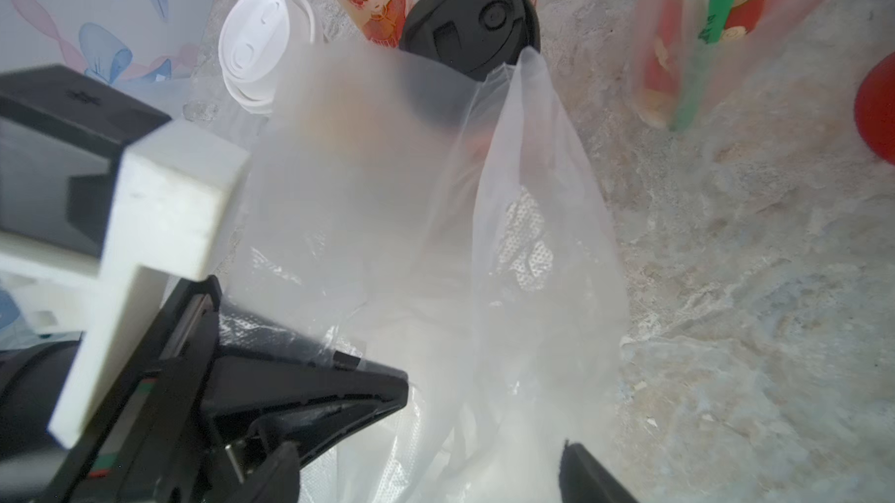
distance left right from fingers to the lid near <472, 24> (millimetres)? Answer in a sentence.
To be in line with the lid near <472, 24>, the fingertips should slide 19 millimetres to the right.
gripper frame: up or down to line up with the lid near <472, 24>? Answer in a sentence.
In the gripper frame, the vertical direction toward the lid near <472, 24> is up.
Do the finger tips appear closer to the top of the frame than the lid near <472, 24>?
No.
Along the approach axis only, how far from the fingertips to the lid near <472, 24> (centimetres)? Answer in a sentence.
In the gripper's forward direction, the gap from the tips to the lid near <472, 24> measures 17.0 centimetres.
